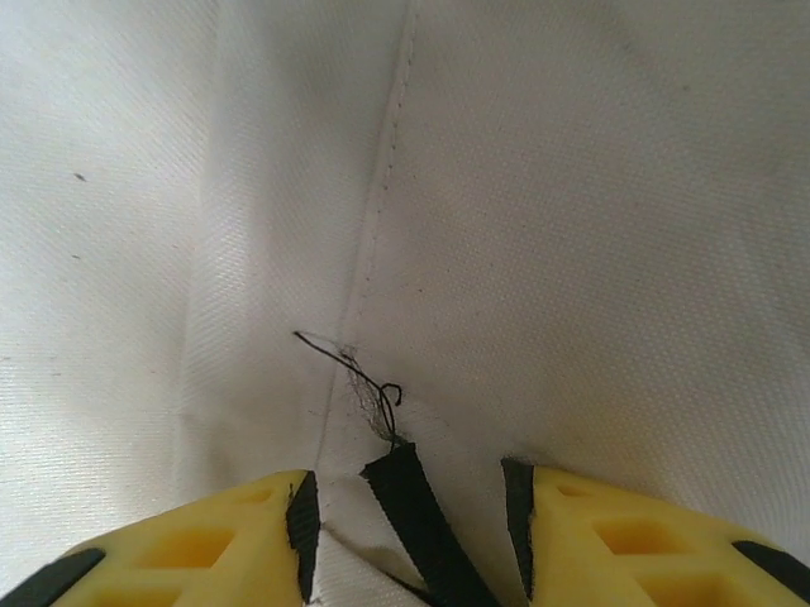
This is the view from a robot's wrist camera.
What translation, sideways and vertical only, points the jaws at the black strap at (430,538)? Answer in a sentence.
In the plane normal to the approach direction, the tool must move to align with the black strap at (430,538) by 0.003m to the right and 0.011m down.
